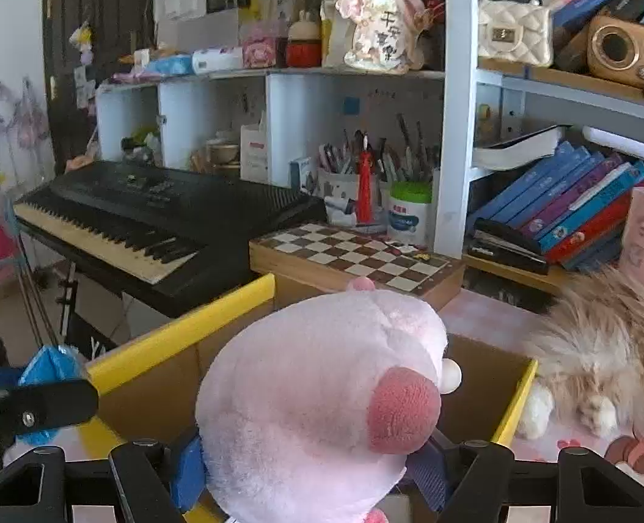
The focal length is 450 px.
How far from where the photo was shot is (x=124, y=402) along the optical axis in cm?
28.5

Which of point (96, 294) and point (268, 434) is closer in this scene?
point (268, 434)

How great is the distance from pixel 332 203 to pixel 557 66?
50.1 centimetres

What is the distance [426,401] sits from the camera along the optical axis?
0.096m

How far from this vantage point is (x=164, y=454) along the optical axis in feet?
0.322

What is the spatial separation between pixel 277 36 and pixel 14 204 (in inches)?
34.78

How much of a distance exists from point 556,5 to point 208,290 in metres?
0.638

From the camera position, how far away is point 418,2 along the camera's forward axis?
0.604 metres

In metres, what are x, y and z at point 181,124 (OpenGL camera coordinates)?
(-0.366, 0.371, -1.137)

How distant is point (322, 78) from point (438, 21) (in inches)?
14.49

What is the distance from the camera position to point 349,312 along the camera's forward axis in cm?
11.5

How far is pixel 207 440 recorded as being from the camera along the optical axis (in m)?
0.107

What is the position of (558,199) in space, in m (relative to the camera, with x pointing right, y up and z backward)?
(0.344, 0.098, -0.601)

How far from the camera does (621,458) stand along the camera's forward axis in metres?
0.327

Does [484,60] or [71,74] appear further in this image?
[71,74]

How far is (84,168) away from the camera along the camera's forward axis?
1245mm

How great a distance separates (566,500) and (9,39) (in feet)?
8.933

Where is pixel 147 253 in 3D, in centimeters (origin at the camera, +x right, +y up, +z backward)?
(-28.5, 1.8, -71.3)

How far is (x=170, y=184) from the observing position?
0.967 m

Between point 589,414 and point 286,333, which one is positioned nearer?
point 286,333

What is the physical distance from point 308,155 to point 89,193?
1.820 ft

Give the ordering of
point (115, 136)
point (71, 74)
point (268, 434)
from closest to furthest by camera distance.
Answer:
point (268, 434)
point (115, 136)
point (71, 74)

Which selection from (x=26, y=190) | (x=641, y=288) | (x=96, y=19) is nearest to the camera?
(x=641, y=288)
